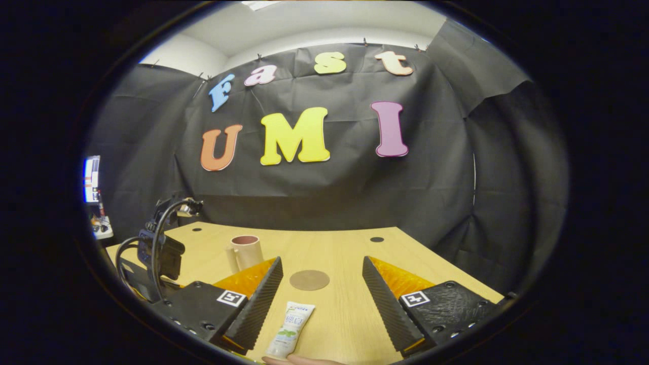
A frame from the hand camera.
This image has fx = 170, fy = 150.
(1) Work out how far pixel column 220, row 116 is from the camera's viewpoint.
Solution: Roughly 0.857 m.
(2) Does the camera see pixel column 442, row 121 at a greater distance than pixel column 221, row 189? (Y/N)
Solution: N.
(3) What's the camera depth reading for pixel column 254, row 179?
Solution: Roughly 0.780 m.
